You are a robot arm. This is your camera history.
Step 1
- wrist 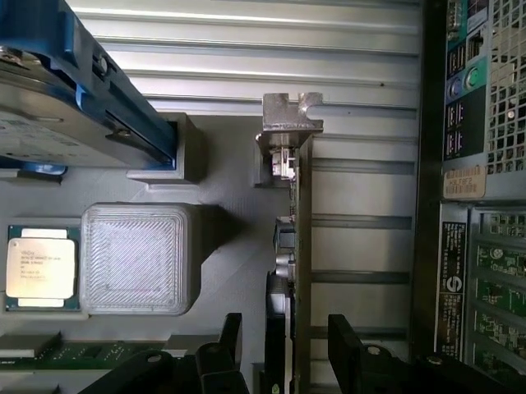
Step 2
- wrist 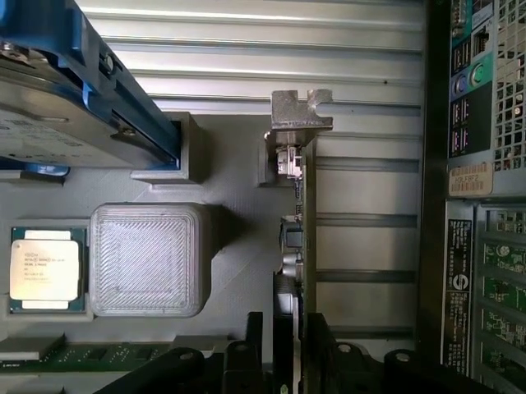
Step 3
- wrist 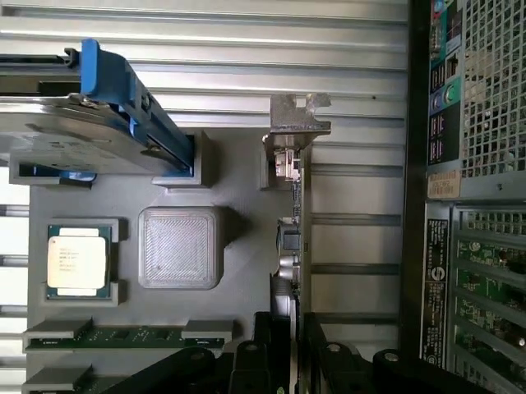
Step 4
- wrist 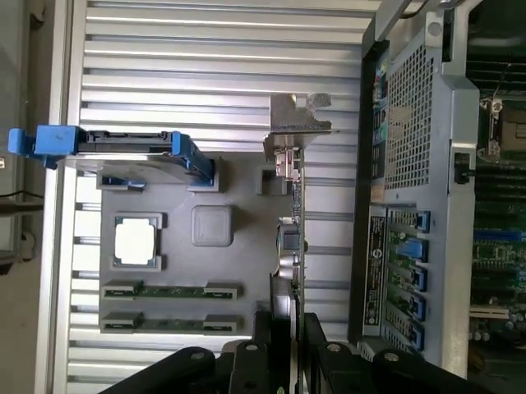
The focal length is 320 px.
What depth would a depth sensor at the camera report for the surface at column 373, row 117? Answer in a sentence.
Seen from the camera, the surface at column 373, row 117 lies at a depth of 35.3 centimeters.
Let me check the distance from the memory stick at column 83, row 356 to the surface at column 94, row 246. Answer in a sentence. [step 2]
The real-world distance between the memory stick at column 83, row 356 and the surface at column 94, row 246 is approximately 16.5 centimeters.
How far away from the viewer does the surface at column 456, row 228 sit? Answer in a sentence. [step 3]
The camera's distance to the surface at column 456, row 228 comes out to 23.5 centimeters.
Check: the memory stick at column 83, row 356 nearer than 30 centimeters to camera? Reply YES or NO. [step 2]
YES
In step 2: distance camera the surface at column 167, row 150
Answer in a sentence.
The camera sees the surface at column 167, row 150 at a depth of 16.6 centimeters.
